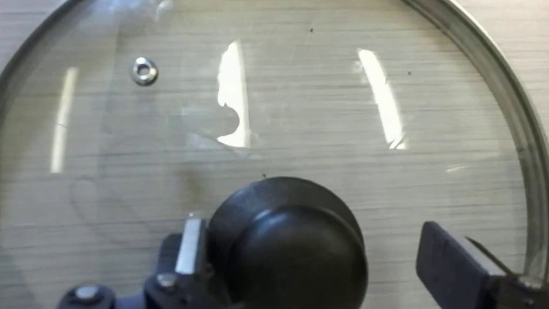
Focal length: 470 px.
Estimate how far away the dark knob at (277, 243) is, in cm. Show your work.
Physical span ≈ 6.0 cm
Opposite edges: (222, 203), (361, 303)
Span in the image = √((361 - 222)² + (303 - 203)²) = 171 px
Depth = focal length · physical span / span in the image = 470 · 6.0 / 171 = 16.5 cm
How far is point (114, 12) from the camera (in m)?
0.189
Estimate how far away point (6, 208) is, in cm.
19.4
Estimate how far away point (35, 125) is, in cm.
19.1
